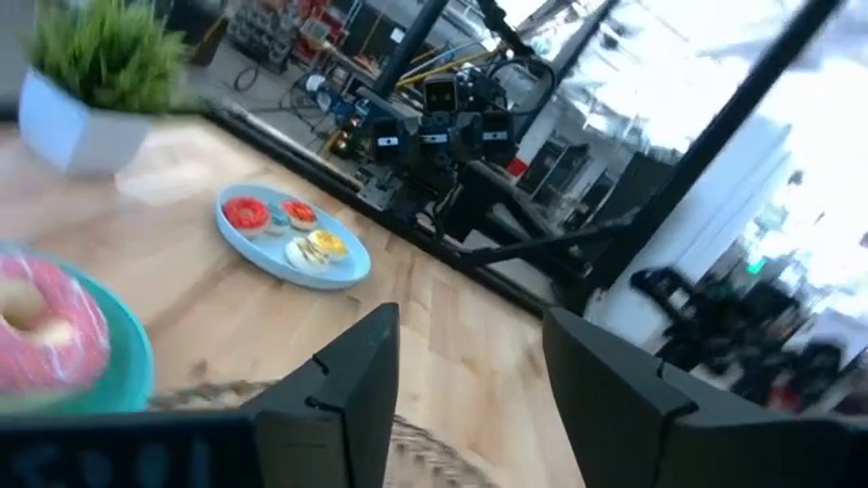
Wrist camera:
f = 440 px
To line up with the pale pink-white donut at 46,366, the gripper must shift left.
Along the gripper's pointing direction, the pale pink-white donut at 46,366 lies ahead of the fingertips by 6.5 centimeters.
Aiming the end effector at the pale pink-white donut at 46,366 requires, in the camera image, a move down.
